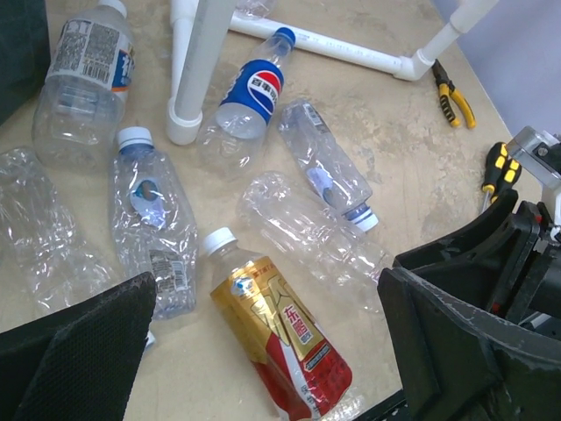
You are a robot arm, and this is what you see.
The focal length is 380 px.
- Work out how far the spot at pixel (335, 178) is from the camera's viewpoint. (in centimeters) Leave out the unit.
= 44.0
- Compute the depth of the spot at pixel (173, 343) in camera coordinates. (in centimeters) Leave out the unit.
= 34.2
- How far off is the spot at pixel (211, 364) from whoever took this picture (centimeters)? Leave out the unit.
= 34.7
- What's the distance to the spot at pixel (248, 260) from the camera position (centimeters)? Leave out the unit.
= 33.7
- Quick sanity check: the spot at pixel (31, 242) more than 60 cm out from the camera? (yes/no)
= no
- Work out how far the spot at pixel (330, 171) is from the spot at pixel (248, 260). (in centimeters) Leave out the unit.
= 16.4
